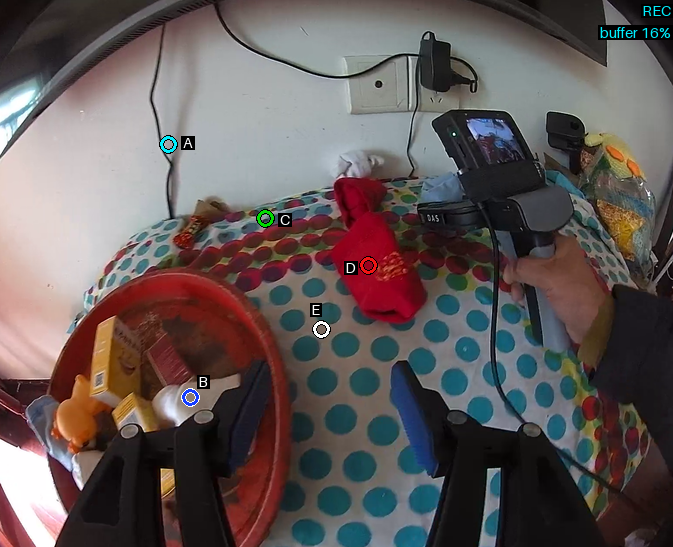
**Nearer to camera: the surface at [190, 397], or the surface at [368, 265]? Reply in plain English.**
Pretty sure it's the surface at [190, 397].

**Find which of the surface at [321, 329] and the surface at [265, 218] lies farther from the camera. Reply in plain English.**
The surface at [265, 218] is more distant.

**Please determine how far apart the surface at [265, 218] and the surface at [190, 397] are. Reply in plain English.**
approx 26.6cm

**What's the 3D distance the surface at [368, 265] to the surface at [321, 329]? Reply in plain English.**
Around 7.2cm.

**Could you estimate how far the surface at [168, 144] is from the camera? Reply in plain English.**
28.5cm, roughly.

